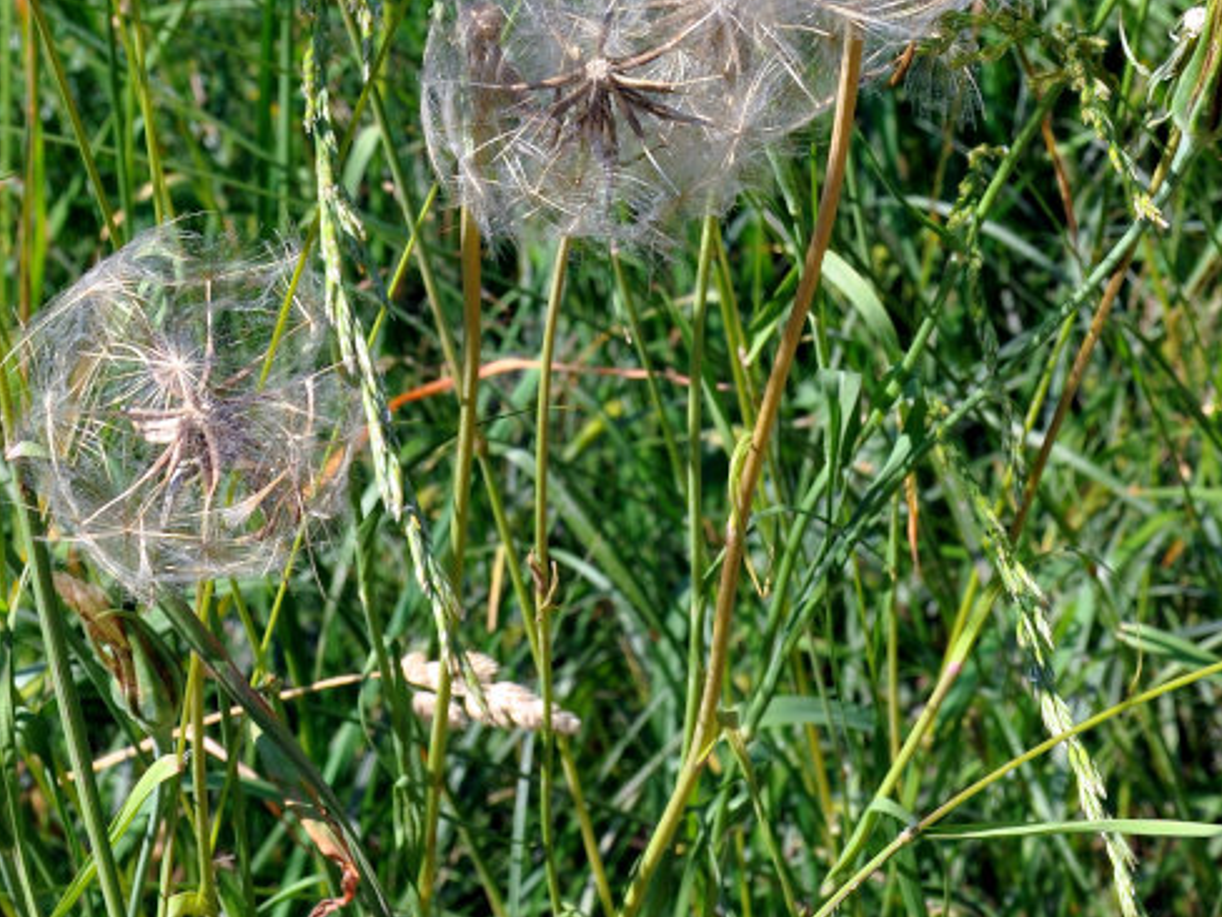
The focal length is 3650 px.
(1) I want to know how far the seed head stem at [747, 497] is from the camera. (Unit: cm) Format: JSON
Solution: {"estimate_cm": 61.1}
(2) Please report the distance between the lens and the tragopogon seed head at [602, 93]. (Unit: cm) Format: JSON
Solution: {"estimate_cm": 61.8}
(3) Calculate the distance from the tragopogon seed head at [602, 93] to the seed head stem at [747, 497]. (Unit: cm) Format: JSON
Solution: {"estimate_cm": 7.2}
